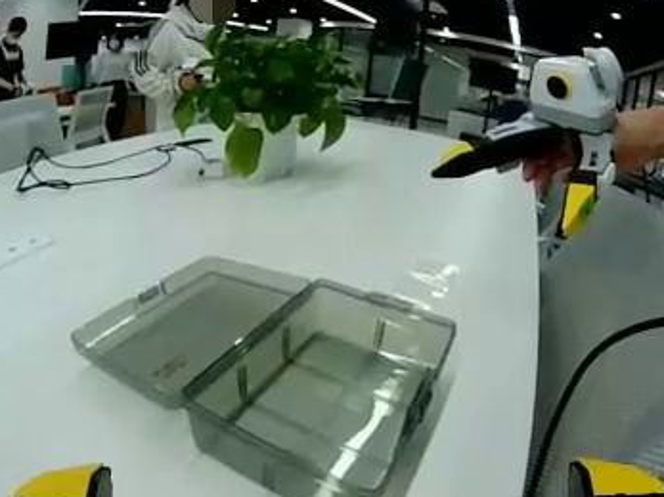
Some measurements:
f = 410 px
Tell me which of the point at x=391, y=467 and the point at x=43, y=308 is more distant from the lens.
(1) the point at x=43, y=308 (2) the point at x=391, y=467
1
Tell me which of the point at x=546, y=316 and the point at x=274, y=453 is more distant from the lens.
(1) the point at x=546, y=316 (2) the point at x=274, y=453
1
Tell me which of the point at x=175, y=90 and the point at x=228, y=375 is more distant from the lens.
(1) the point at x=228, y=375 (2) the point at x=175, y=90
2
Guess how far the point at x=414, y=329 is from the lens.
(1) 6 centimetres (2) 29 centimetres (3) 14 centimetres
2
How far is the point at x=43, y=308 located from the point at x=228, y=375?
(1) 23 centimetres (2) 41 centimetres (3) 7 centimetres (4) 13 centimetres
1
